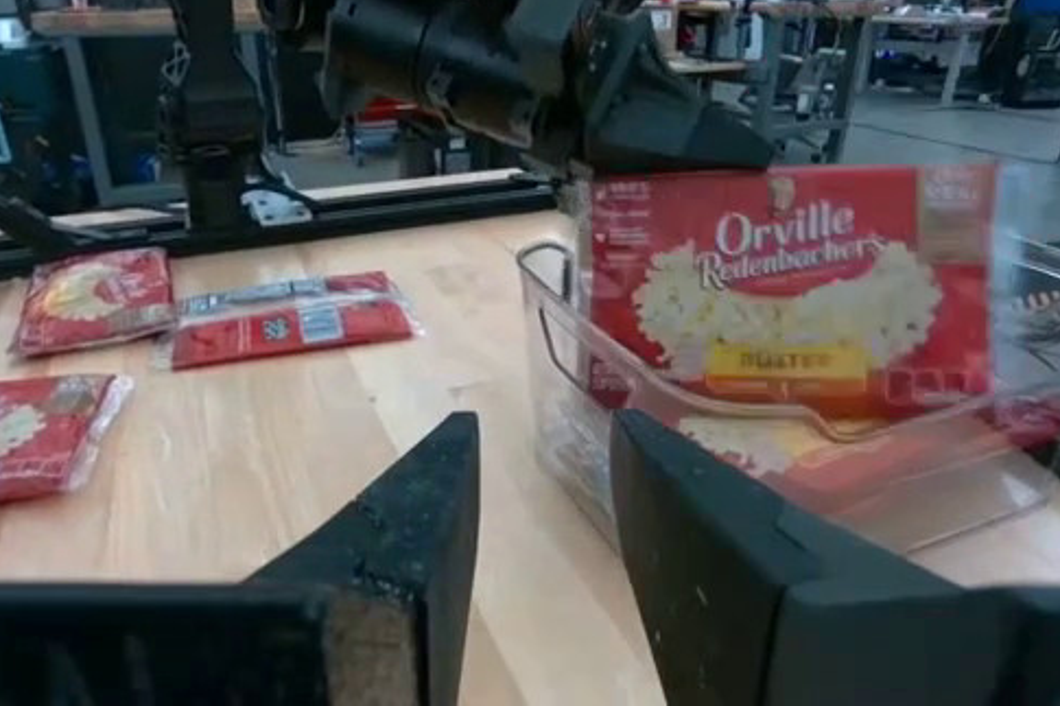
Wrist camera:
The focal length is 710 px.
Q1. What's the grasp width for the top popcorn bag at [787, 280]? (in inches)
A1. ~4 inches

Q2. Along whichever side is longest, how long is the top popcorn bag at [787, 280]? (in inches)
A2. ~6 inches

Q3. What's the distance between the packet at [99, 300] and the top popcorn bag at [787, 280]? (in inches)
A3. ~18 inches

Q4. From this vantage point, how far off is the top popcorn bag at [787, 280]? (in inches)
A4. ~11 inches

